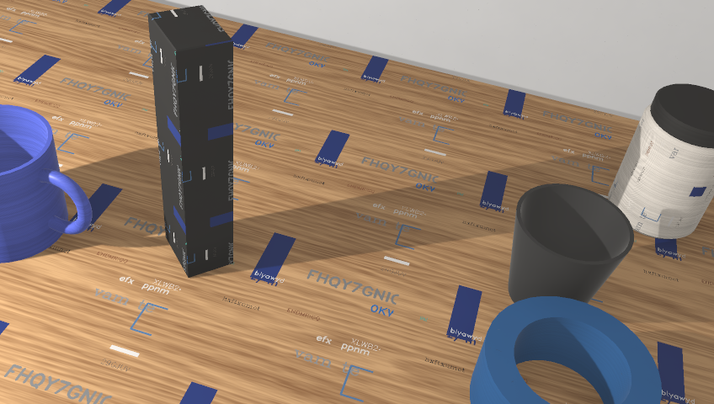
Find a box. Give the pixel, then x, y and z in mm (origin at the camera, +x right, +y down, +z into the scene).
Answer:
(194, 135), at (-104, -43, 488)

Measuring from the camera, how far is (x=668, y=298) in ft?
1.999

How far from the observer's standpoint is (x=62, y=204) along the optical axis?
22.94 inches

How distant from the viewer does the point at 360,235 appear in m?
0.625

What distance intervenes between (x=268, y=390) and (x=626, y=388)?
23.3cm

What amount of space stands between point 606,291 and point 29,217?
1.458 feet

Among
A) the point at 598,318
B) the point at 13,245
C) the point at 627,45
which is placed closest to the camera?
the point at 598,318

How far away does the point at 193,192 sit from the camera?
1.698 ft

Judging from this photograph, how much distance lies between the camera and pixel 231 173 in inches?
20.70

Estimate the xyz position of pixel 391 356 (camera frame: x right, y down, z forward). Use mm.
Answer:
(25, 109, 536)

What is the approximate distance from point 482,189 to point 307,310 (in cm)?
21.7

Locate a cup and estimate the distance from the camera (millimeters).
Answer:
[568,235], 597 millimeters

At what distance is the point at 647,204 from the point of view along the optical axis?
2.100 feet

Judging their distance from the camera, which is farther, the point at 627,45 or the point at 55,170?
the point at 627,45

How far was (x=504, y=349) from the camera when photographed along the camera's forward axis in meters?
0.490

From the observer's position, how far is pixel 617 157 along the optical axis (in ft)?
2.453

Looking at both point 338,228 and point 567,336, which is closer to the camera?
point 567,336

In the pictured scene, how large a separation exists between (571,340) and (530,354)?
0.103 feet

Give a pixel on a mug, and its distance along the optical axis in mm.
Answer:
(34, 188), 538 mm

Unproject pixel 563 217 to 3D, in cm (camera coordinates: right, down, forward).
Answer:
(16.1, 1.2, 59.1)

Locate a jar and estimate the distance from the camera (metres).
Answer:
(669, 164), 0.610 metres
